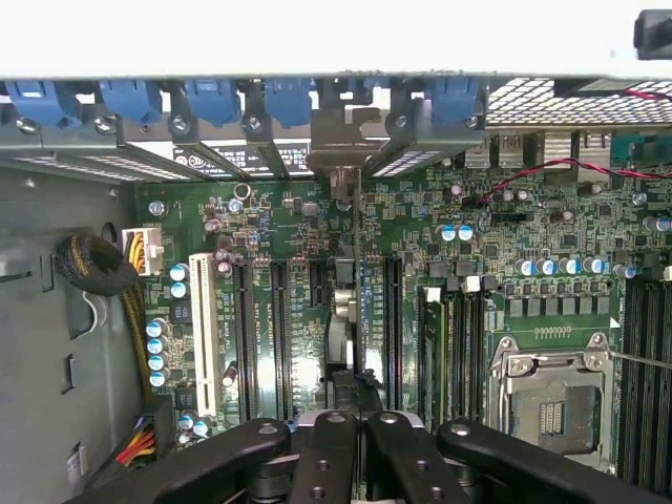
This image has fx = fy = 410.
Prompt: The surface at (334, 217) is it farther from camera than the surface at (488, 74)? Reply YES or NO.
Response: YES

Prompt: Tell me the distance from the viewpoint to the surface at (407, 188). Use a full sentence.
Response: The photo places the surface at (407, 188) at a depth of 22.7 centimetres.

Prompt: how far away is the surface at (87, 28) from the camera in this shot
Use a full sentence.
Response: The camera is separated from the surface at (87, 28) by 7.1 centimetres.

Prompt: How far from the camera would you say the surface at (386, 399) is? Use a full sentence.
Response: The surface at (386, 399) appears at a camera distance of 23.3 centimetres.

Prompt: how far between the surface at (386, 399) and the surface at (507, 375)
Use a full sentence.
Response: The Euclidean distance from the surface at (386, 399) to the surface at (507, 375) measures 7.2 centimetres.

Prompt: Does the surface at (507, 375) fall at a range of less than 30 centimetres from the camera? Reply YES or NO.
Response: YES

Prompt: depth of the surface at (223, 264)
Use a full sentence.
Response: As far as I can tell, the surface at (223, 264) is 21.7 centimetres from the camera.

